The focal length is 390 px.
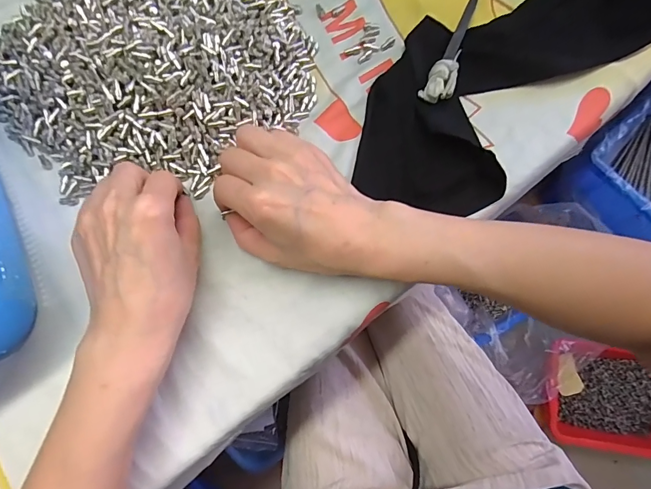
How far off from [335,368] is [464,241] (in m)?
0.301

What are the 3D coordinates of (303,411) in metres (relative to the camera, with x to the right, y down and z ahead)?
(-0.027, 0.201, 0.461)

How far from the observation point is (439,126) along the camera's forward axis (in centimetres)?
29.8

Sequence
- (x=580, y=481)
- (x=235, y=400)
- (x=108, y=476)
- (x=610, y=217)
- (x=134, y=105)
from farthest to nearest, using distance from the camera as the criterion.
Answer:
1. (x=610, y=217)
2. (x=580, y=481)
3. (x=134, y=105)
4. (x=235, y=400)
5. (x=108, y=476)

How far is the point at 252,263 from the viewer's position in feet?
0.916

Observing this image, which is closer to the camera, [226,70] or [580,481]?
[226,70]

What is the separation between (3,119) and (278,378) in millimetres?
290

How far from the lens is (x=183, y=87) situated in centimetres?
29.1

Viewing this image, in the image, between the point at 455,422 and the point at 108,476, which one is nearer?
the point at 108,476

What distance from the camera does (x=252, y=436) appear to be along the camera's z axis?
2.806 ft

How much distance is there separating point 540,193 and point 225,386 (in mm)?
873

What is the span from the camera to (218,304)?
0.888ft

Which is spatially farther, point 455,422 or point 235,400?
point 455,422

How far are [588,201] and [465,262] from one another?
2.499ft

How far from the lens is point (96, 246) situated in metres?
0.216

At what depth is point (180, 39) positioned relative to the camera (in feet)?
0.993

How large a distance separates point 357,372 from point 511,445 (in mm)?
180

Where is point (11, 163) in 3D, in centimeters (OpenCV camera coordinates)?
(-23.7, -6.1, 29.7)

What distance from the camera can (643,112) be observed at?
80.5 centimetres

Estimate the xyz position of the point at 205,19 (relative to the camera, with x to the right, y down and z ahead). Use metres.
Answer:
(-0.094, -0.174, 0.315)

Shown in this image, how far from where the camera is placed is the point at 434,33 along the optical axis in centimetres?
31.8

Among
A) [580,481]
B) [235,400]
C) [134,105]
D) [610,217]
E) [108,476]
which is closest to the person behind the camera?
[108,476]

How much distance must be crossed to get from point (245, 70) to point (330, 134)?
0.081 meters
